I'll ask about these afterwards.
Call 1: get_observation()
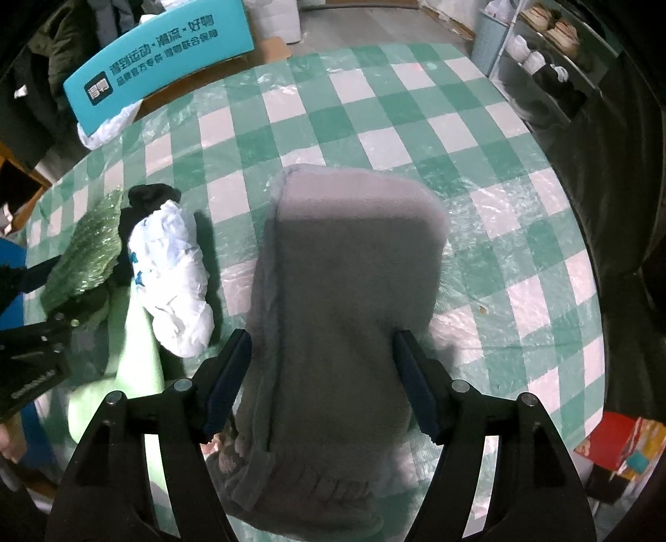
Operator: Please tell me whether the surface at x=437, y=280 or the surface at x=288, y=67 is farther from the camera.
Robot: Of the surface at x=437, y=280 and the surface at x=288, y=67, the one with the larger depth is the surface at x=288, y=67.
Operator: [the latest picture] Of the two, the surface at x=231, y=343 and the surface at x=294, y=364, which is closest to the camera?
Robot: Looking at the surface at x=231, y=343 and the surface at x=294, y=364, the camera sits closer to the surface at x=231, y=343.
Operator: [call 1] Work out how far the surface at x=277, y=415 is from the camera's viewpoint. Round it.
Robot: Measured from the camera, the surface at x=277, y=415 is 12cm away.
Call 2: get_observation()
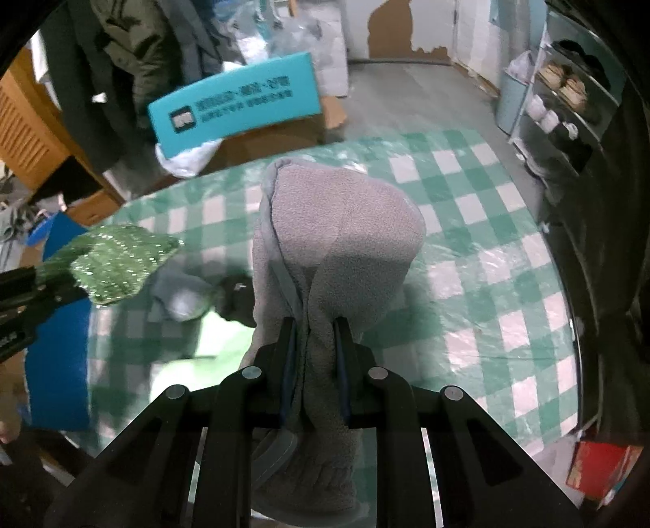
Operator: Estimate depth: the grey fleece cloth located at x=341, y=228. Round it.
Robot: The camera is separated from the grey fleece cloth located at x=341, y=228 by 12cm.
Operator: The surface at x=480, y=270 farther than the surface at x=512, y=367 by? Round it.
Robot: The surface at x=480, y=270 is more remote from the camera than the surface at x=512, y=367 by 5cm.
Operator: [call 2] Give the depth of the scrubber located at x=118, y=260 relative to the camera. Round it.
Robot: The scrubber located at x=118, y=260 has a depth from the camera of 11cm.
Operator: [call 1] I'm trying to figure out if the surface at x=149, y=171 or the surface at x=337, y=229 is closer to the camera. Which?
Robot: For the surface at x=149, y=171 versus the surface at x=337, y=229, closer to the camera is the surface at x=337, y=229.
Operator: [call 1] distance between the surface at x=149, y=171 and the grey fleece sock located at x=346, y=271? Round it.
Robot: In the real scene, the surface at x=149, y=171 and the grey fleece sock located at x=346, y=271 are separated by 19cm, point to point.
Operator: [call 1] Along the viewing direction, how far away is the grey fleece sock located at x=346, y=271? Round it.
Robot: The distance from the camera to the grey fleece sock located at x=346, y=271 comes out to 14cm.
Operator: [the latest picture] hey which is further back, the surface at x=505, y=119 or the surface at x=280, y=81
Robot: Depth comparison of the surface at x=505, y=119 and the surface at x=280, y=81: the farther is the surface at x=505, y=119.
